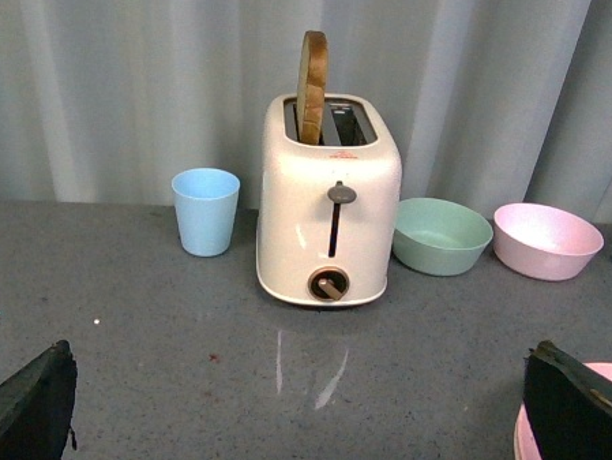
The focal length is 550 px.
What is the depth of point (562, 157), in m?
0.711
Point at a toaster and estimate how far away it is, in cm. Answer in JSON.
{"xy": [333, 191], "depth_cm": 47.2}
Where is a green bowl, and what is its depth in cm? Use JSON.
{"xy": [442, 235], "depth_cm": 70.6}
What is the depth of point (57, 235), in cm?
67.9
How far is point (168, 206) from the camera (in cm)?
75.6
